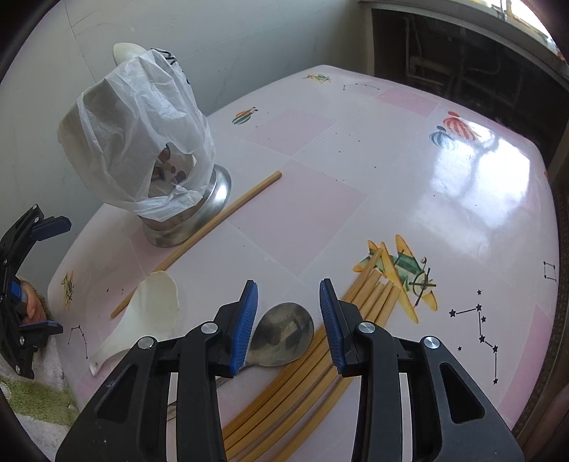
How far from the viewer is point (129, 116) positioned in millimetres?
98

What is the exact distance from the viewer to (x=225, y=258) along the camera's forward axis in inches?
7.11

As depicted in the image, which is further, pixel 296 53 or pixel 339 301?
pixel 296 53

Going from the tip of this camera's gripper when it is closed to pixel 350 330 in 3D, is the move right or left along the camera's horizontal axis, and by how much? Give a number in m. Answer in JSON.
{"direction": "right", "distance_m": 0.024}

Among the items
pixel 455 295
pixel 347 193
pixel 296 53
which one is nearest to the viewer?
pixel 455 295

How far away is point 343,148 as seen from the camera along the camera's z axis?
23.2 centimetres

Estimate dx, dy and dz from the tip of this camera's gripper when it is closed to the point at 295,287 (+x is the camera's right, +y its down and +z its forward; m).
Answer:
(0.002, 0.002, 0.027)

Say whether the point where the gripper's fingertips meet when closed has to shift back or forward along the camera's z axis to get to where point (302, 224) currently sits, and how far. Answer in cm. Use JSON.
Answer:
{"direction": "forward", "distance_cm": 5.6}

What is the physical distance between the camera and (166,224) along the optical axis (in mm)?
189

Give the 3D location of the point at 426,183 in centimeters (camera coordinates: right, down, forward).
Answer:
(13.5, -5.0, 18.4)

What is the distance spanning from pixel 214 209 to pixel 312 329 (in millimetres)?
147

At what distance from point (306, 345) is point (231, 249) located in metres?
0.10

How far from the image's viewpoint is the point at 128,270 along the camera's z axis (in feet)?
0.61

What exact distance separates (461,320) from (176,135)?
9.87 inches

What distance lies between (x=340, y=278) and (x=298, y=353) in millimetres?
61

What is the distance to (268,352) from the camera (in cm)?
12.5

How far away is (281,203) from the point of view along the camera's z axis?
20.3 cm

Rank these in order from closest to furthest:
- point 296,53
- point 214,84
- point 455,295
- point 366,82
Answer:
point 455,295 < point 366,82 < point 214,84 < point 296,53

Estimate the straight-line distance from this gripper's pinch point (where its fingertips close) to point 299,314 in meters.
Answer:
0.02

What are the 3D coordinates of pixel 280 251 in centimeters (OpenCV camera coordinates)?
(-0.8, 1.4, 17.5)

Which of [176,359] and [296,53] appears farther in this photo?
[296,53]

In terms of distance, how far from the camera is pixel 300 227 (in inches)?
7.23

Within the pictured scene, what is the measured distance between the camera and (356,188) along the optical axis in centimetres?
19.6

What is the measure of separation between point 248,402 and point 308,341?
62 mm

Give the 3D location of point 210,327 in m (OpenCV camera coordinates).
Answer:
(-0.033, 0.039, 0.081)

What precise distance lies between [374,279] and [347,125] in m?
0.21

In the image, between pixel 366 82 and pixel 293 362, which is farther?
pixel 366 82
